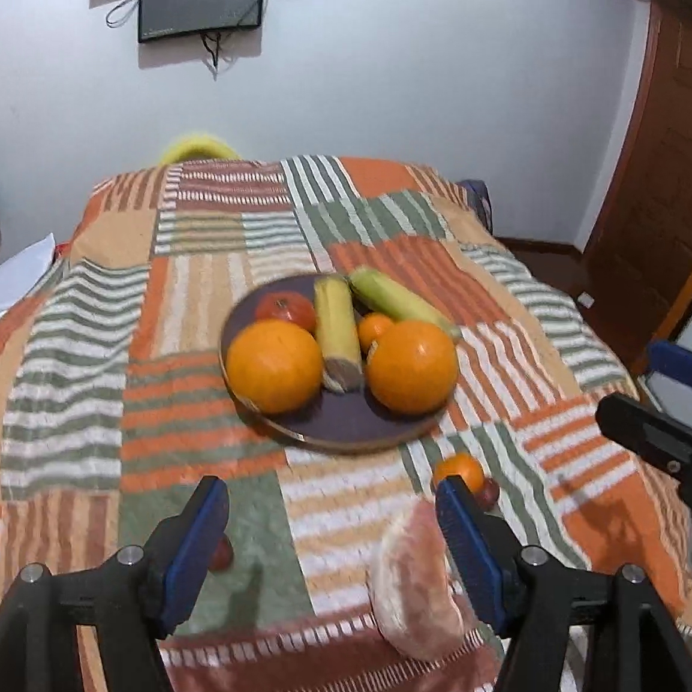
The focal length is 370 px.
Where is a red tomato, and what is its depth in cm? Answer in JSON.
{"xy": [291, 307], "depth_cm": 27.1}
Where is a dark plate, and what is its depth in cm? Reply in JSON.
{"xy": [354, 420], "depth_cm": 26.5}
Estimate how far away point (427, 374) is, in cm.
23.5
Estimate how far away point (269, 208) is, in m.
0.501
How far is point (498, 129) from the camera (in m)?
1.209
